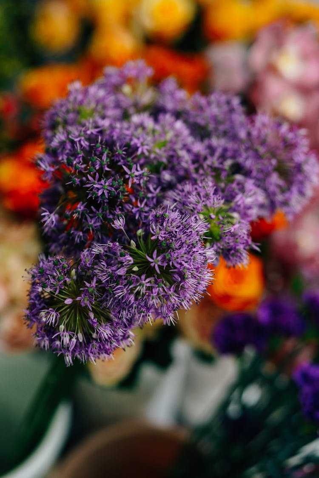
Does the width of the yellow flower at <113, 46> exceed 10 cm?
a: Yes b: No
b
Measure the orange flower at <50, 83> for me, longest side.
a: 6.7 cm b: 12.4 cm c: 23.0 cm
a
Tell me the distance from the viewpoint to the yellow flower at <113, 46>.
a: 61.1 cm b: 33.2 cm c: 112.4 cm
a
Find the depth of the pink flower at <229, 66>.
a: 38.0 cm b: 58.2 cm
b
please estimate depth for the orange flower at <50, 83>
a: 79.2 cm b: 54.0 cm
b
